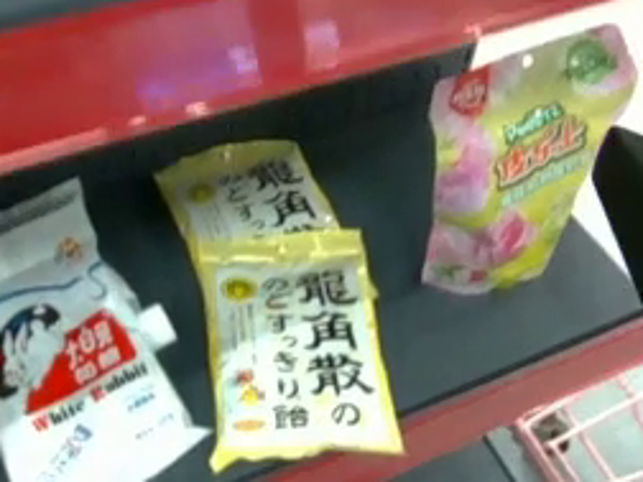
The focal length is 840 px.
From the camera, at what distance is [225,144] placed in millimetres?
745

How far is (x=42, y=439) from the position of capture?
1.777ft

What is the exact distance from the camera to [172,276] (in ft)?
2.18

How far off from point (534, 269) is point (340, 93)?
0.23 meters

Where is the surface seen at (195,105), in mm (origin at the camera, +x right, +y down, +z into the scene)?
(-40, -42, 259)

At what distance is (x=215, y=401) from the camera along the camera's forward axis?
590 millimetres

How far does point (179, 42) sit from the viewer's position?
0.25 metres

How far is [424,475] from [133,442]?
518 millimetres

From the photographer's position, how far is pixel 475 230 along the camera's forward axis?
63.7 centimetres

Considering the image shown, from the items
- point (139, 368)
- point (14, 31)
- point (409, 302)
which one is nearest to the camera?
point (14, 31)

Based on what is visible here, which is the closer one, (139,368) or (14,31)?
(14,31)

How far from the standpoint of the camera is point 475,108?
1.915ft

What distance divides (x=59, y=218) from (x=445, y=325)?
0.31 meters

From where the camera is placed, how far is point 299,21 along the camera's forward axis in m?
0.27

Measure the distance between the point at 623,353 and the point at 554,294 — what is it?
0.07 m

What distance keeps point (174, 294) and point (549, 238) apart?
0.29 metres

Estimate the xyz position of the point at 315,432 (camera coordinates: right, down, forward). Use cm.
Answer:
(-0.7, 13.0, 58.0)

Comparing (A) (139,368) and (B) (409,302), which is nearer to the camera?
(A) (139,368)

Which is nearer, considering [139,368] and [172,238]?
[139,368]

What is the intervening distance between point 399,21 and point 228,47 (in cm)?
6.1

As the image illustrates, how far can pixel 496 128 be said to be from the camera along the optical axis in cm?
59.2

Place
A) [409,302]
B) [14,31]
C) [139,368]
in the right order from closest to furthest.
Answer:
[14,31] → [139,368] → [409,302]

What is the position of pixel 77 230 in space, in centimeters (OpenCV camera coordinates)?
(-18.7, -0.7, 62.2)
